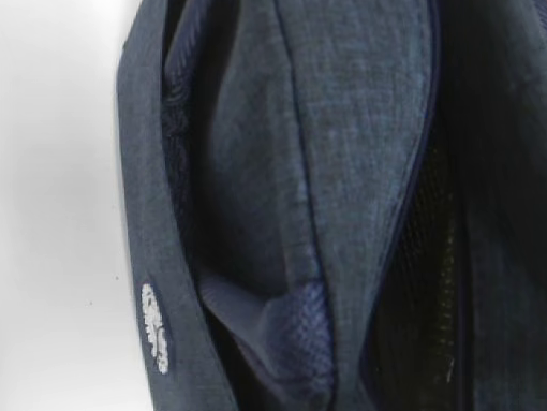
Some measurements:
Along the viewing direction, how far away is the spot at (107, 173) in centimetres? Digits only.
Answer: 32.1
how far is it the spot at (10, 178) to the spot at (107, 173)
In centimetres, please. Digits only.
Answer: 5.4
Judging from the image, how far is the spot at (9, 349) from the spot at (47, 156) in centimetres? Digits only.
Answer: 11.1
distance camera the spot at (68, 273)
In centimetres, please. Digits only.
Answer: 31.8
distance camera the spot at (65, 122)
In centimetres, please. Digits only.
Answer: 32.1
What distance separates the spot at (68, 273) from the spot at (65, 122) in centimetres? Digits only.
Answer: 8.8
